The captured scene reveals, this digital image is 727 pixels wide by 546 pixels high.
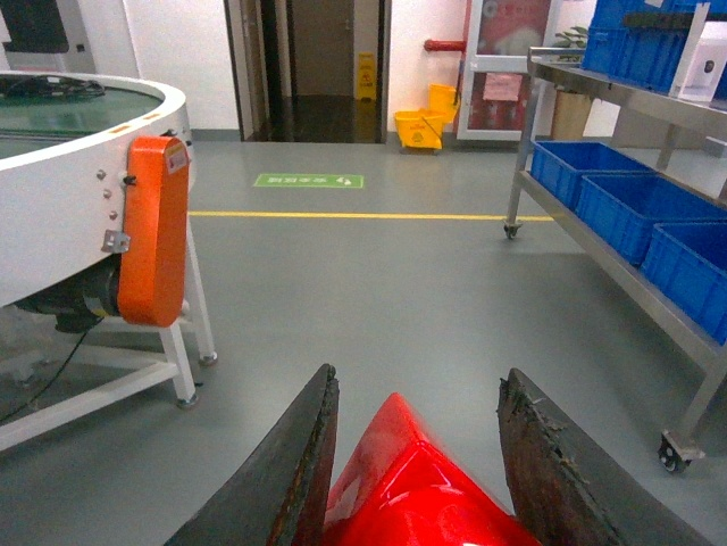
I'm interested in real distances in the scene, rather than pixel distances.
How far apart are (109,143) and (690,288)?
1.479 meters

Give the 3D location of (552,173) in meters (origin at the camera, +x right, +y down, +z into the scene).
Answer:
(0.809, -0.489, 2.011)

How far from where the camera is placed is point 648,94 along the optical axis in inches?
52.93

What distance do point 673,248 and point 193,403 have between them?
1.502m

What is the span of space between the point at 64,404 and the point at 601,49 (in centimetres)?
226.9

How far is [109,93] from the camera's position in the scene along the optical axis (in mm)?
1666

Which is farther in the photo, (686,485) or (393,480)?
(686,485)

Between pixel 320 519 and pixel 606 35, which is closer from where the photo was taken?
pixel 320 519

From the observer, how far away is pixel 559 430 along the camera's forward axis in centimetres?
7.6

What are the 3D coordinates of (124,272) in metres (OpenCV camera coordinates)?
(-0.549, -0.026, 1.021)

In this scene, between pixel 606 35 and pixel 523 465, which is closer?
pixel 523 465

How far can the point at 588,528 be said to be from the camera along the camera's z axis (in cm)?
6.6

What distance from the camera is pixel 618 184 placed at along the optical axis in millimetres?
1830

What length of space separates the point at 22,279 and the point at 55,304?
0.801ft

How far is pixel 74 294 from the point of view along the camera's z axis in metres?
1.045

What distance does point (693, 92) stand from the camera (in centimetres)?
130.8

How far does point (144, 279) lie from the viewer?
40.09 inches

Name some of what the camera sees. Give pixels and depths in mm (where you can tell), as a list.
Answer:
- shelf [591, 92]
- red block [415, 490]: 78 mm
